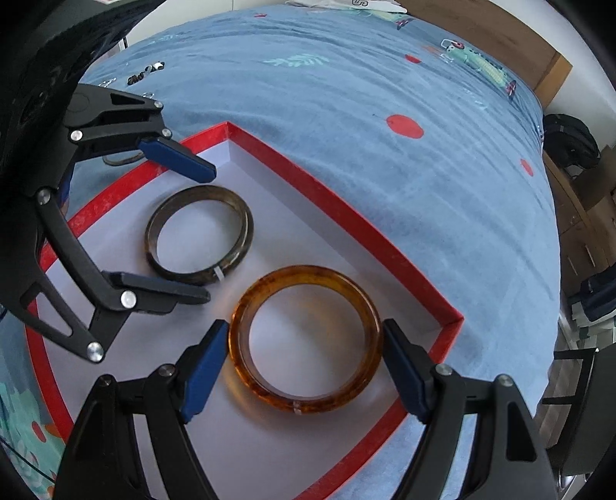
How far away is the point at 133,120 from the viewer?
0.101 metres

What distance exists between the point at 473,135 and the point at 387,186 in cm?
23.9

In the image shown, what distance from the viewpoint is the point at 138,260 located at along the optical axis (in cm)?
12.7

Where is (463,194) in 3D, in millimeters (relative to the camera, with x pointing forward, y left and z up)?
(180, -149, 61)

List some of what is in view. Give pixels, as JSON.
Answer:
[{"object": "amber bangle", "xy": [306, 339]}]

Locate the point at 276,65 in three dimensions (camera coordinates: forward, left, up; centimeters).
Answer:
(24.7, 3.9, 27.0)

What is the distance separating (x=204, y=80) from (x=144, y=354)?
30.8cm

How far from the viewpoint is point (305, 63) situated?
259 mm

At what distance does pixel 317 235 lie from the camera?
0.144m

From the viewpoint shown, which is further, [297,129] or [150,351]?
[297,129]

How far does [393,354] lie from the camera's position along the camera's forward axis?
91mm

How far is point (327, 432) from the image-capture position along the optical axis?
9.8 cm

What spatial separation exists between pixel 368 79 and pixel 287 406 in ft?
1.252

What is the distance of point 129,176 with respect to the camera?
0.120 metres

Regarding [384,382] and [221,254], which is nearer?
[384,382]

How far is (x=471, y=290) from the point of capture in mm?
138

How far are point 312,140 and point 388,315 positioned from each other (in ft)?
0.489

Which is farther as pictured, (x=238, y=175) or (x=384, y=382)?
(x=238, y=175)
